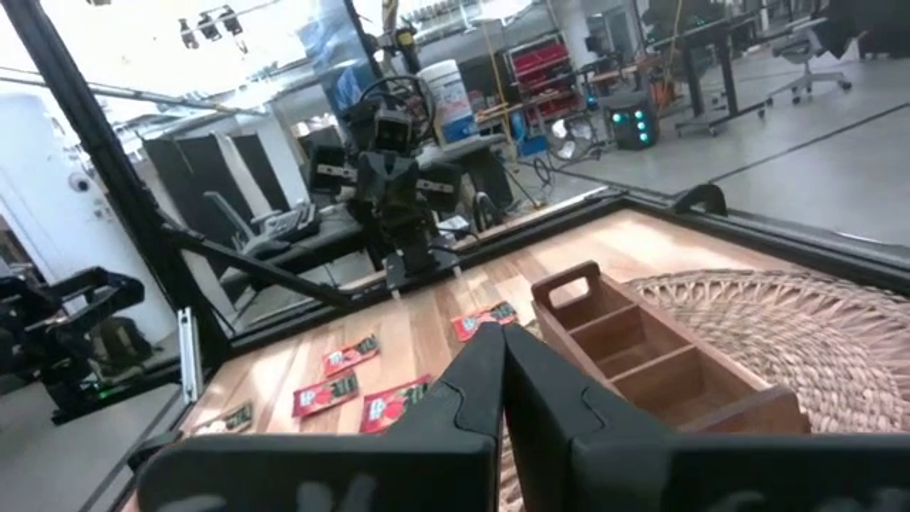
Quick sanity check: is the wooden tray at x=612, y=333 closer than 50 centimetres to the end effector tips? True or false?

true

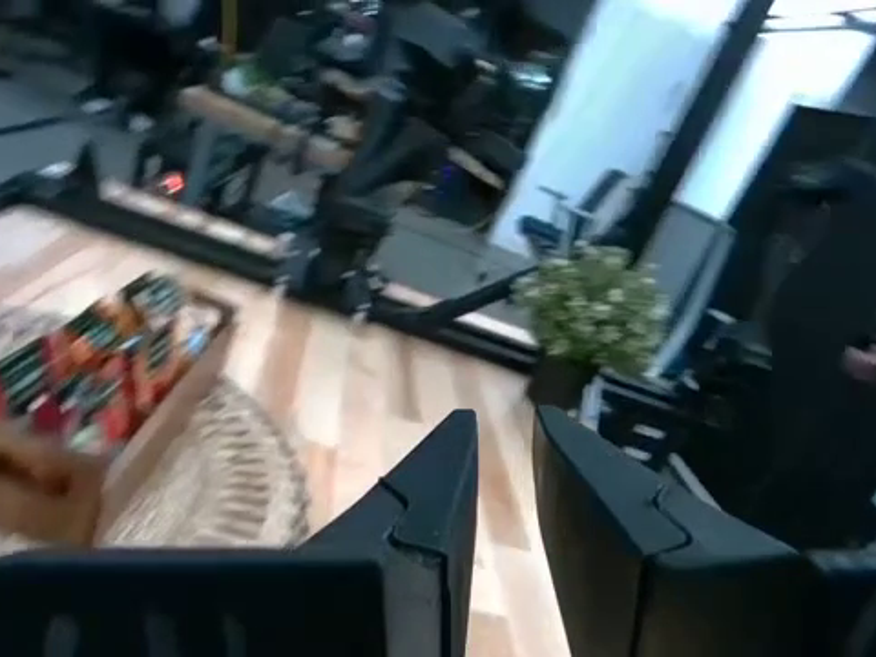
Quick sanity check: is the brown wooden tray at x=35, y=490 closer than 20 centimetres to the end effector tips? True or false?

false

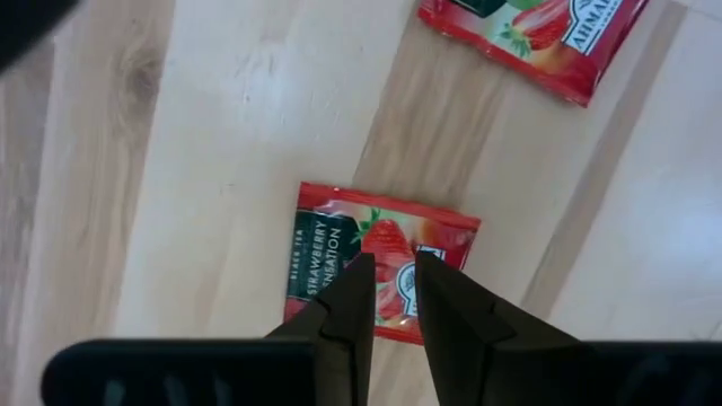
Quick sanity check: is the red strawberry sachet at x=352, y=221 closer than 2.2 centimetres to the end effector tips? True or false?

false

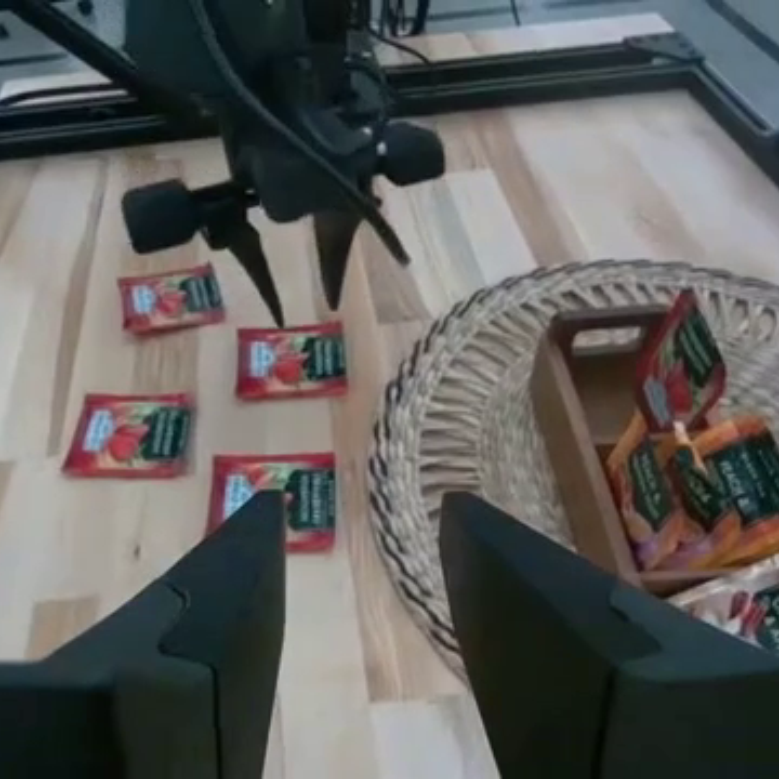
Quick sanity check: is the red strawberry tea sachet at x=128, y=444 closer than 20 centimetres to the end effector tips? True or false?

false

